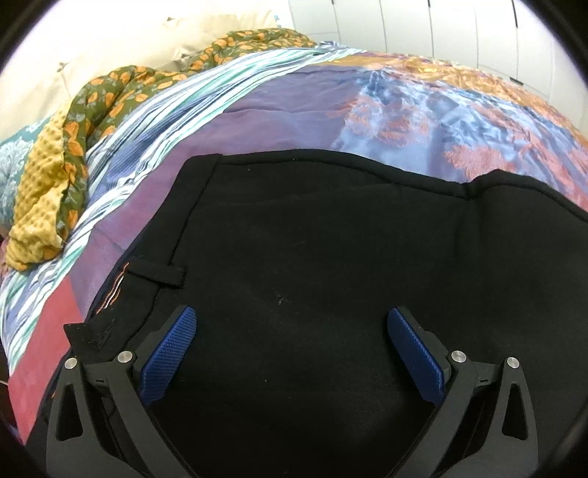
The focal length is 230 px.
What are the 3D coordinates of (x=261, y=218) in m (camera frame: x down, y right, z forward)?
(-0.015, -0.017, 0.137)

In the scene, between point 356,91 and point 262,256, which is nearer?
point 262,256

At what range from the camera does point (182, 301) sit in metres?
0.11

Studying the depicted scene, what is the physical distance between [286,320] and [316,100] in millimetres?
258

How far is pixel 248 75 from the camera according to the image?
38.2cm

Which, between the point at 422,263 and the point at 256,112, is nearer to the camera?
the point at 422,263

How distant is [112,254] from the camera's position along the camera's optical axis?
0.14m

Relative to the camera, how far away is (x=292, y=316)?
10.3 centimetres

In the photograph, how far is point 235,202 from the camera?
149 mm

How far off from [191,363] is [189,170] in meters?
0.16

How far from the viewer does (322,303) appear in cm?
10.6

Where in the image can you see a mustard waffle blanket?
(48,187)

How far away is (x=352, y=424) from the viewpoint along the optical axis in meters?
0.07

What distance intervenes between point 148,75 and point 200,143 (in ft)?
1.44

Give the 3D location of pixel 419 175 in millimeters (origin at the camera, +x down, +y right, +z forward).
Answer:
(-47, 91, 136)

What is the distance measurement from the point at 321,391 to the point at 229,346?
0.05 metres

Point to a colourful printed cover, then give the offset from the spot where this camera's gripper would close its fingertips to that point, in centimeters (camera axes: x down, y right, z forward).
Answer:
(294,99), offset (-22.5, 0.6, 12.7)

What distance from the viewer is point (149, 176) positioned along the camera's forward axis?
21.0cm

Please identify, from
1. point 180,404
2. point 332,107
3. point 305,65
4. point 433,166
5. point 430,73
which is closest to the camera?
point 180,404
